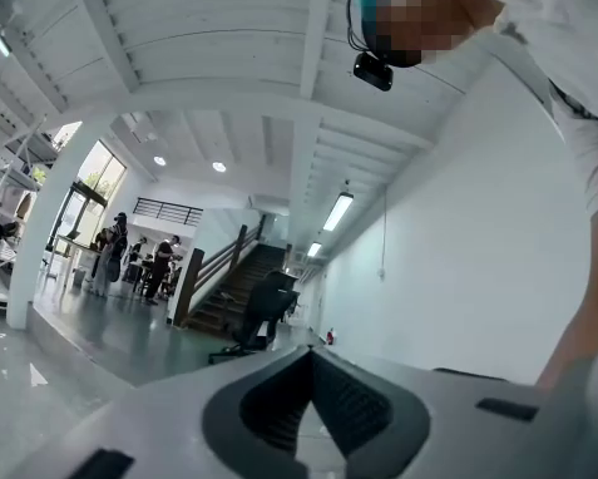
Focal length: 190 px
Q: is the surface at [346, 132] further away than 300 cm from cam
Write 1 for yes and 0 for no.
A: 0
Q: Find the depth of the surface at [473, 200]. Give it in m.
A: 0.942 m
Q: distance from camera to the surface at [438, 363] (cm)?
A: 89.6 cm
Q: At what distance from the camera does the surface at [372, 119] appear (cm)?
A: 144.7 cm
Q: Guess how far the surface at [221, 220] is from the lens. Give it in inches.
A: 143.8 in
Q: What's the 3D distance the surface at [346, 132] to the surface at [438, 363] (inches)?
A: 87.7 in
